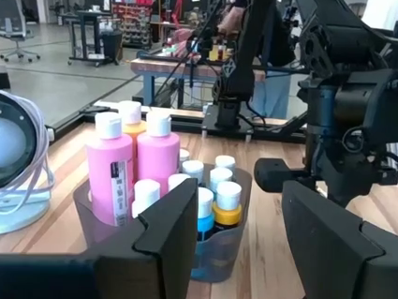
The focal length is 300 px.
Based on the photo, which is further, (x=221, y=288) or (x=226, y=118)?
(x=226, y=118)

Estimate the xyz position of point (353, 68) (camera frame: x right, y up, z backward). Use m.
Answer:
(0.182, 0.095, -0.345)

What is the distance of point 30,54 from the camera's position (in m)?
5.632

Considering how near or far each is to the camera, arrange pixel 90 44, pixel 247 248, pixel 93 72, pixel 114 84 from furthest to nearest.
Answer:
pixel 90 44, pixel 93 72, pixel 114 84, pixel 247 248

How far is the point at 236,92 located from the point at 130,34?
538.5 cm

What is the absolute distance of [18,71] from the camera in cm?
493.9

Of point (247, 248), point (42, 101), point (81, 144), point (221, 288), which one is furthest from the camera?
point (42, 101)

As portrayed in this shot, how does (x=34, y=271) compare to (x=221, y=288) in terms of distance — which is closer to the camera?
(x=34, y=271)

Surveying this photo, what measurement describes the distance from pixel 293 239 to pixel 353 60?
0.331 metres

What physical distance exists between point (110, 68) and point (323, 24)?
5469mm

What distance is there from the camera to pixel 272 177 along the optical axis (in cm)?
38.5

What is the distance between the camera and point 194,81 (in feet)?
5.830

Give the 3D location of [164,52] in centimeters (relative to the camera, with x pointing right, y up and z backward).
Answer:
(-23.5, 66.9, -208.9)

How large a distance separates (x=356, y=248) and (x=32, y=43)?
699.0 cm

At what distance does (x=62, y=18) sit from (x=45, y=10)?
0.319 metres

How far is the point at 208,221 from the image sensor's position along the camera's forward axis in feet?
1.045

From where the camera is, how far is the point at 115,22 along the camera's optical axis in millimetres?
5472

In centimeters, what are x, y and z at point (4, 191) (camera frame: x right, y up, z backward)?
(-21.8, -4.8, -35.2)

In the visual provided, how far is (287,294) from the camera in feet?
1.076

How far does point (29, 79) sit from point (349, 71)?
513.6cm

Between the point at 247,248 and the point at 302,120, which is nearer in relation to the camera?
the point at 247,248

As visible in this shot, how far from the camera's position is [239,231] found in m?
0.324

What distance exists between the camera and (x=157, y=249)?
6.1 cm
